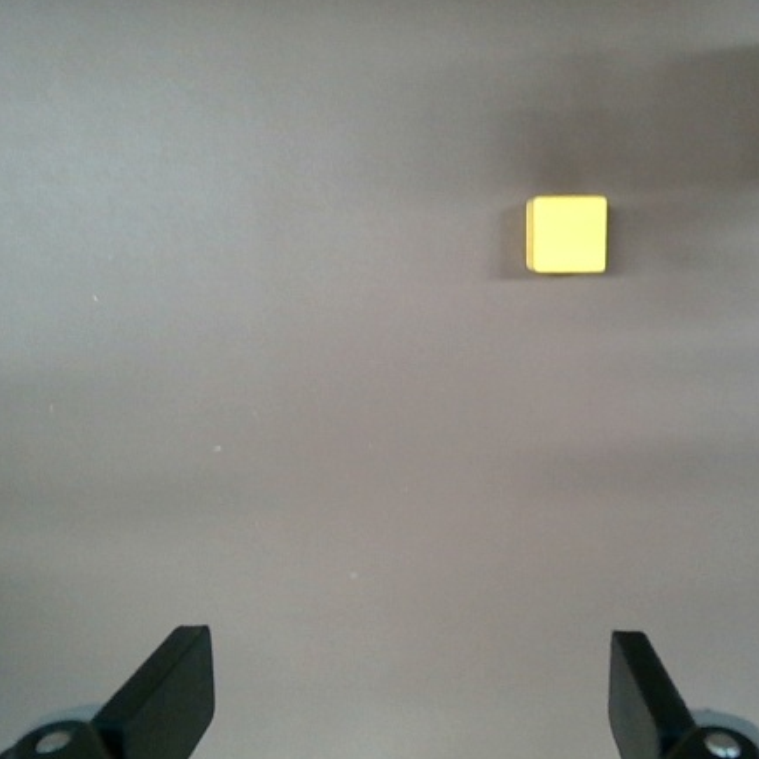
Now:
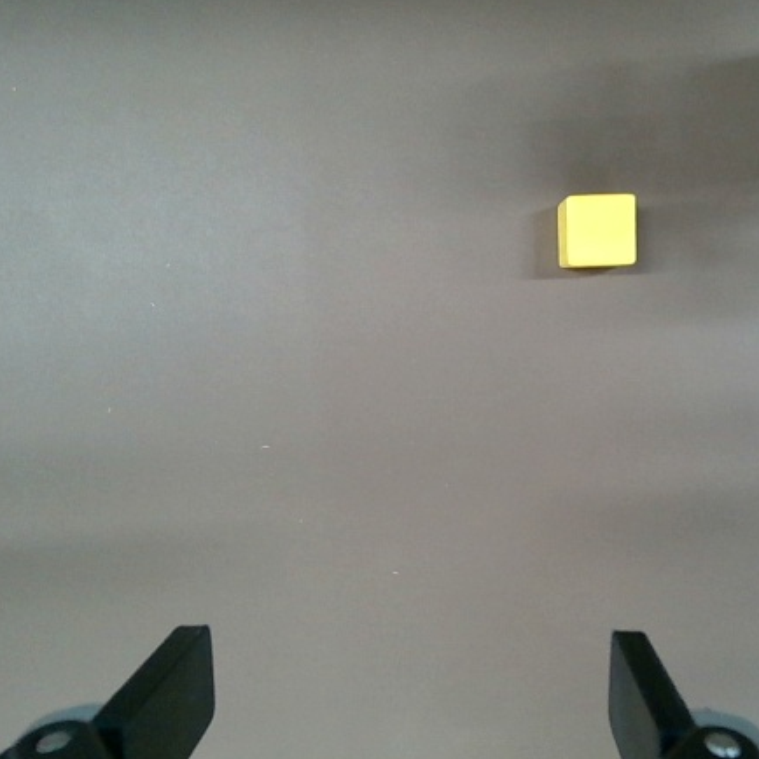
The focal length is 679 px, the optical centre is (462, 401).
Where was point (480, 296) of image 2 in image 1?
[442, 297]
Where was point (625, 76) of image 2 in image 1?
[601, 65]
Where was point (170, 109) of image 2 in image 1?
[108, 87]
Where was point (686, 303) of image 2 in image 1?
[657, 308]
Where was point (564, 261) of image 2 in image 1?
[530, 264]
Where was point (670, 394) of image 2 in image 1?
[638, 401]
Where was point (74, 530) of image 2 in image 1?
[17, 532]
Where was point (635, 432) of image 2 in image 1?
[601, 439]
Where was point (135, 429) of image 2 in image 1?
[79, 429]
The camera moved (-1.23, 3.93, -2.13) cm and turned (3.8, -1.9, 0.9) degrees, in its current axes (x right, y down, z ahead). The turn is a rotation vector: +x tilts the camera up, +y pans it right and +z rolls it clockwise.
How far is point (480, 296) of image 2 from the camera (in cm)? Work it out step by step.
Match in image 1: (442, 297)
Lens distortion: small
With the camera's turn undone = (442, 297) rotated by (-3.8, 1.9, -0.9) degrees = (463, 343)
Shift in y = 343 - 296 = 47 px
Pixels from centre = 343 - 401 = -58 px
Depth = (focal length * move down - pixels from centre * move ahead) / shift = (679 * 3.93 - (-58) * (-2.13)) / 47 = (2668.47 - 123.54) / 47 = 2544.93 / 47 = 54.1 cm
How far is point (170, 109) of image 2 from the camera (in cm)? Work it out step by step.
Match in image 1: (108, 87)
Lens distortion: small
With the camera's turn undone = (108, 87) rotated by (-3.8, 1.9, -0.9) degrees = (141, 150)
Shift in y = 150 - 109 = 41 px
Pixels from centre = 150 - 401 = -251 px
Depth = (focal length * move down - pixels from centre * move ahead) / shift = (679 * 3.93 - (-251) * (-2.13)) / 41 = (2668.47 - 534.63) / 41 = 2133.84 / 41 = 52.0 cm
